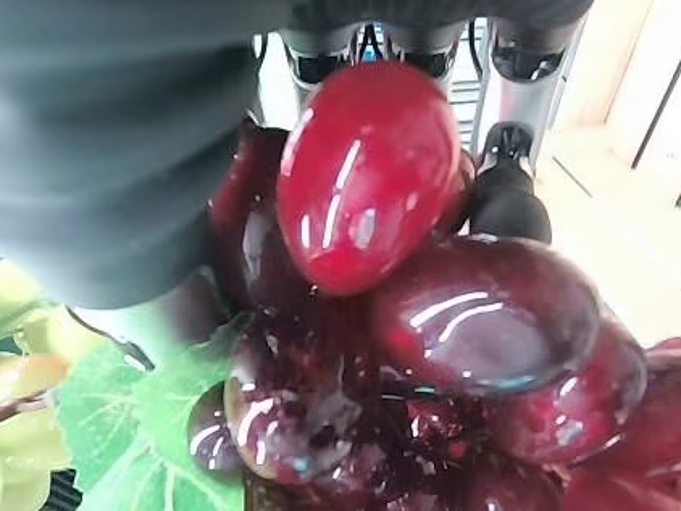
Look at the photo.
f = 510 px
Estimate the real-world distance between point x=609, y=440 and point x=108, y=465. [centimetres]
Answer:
8.7
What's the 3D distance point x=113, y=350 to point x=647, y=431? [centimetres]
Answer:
10.1
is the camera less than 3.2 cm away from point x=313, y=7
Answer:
no
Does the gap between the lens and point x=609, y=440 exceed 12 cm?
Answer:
no
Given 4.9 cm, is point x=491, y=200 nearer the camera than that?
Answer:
no
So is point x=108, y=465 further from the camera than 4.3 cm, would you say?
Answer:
yes
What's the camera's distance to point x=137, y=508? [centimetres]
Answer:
7.9
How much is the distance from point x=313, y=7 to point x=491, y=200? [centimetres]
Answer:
4.5
